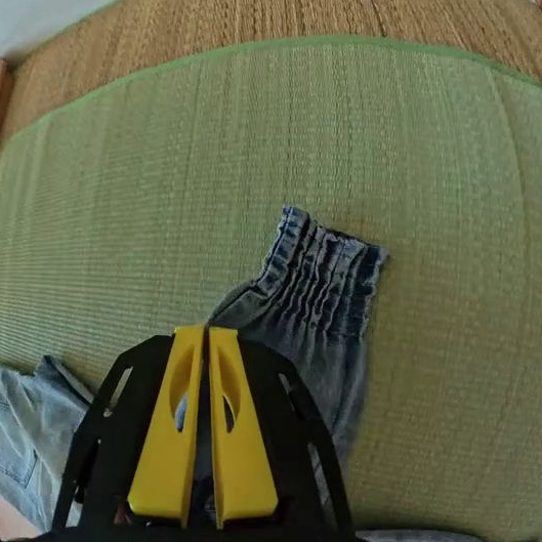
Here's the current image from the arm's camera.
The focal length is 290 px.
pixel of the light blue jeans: 313,304
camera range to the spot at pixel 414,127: 22cm
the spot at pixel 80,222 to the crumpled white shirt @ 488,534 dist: Not in the image
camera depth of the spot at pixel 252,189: 24cm
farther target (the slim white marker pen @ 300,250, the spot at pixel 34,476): Not found
